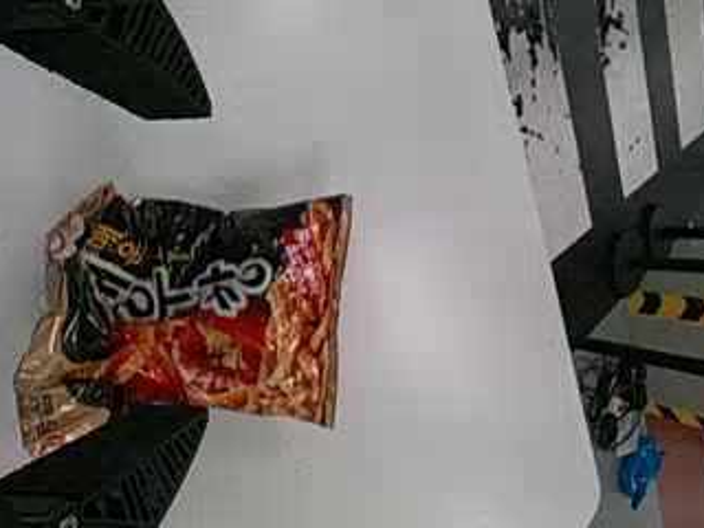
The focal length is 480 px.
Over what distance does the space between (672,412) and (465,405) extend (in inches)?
95.81

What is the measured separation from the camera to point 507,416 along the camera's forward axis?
0.551 m

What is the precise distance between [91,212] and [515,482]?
21.44 inches

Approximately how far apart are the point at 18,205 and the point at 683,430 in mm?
3646

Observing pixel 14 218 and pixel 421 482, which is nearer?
pixel 14 218

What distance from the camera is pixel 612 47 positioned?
6.692ft

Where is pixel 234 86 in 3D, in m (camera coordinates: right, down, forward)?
(-0.083, -0.127, 0.347)

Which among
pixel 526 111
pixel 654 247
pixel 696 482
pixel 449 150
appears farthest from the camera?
pixel 696 482

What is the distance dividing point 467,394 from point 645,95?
2415 millimetres

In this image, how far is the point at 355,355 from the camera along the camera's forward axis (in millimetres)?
424

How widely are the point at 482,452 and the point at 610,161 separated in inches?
79.23

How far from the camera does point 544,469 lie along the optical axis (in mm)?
606

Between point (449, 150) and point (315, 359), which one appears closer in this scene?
point (315, 359)

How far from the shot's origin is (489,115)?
501 millimetres

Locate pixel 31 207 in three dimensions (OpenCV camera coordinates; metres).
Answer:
(-0.182, -0.032, 0.287)

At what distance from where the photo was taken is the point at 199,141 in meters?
0.336

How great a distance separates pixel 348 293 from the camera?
16.34 inches

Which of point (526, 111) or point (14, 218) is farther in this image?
point (526, 111)

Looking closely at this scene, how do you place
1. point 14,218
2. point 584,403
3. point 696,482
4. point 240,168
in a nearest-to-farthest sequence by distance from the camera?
point 14,218 < point 240,168 < point 584,403 < point 696,482

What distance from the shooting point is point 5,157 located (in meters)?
0.279

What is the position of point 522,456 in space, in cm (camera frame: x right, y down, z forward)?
(21.2, 24.0, 57.6)

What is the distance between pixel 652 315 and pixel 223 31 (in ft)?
7.920

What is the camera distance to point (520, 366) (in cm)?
56.0
